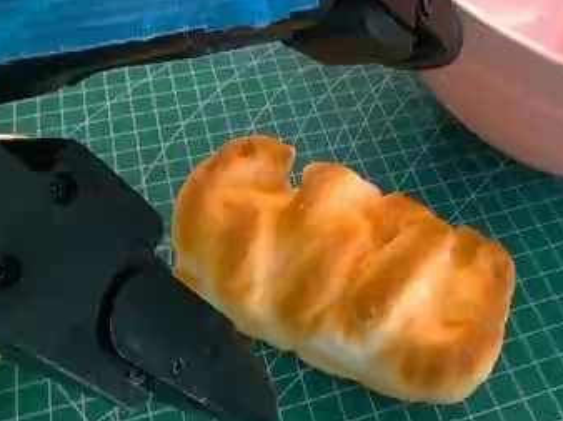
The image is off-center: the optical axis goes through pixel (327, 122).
Please state where the croissant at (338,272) is relative to the camera as three numbers (x, y, z) in m, using axes x right, y up, z backward.
=> (0.003, -0.043, -0.186)
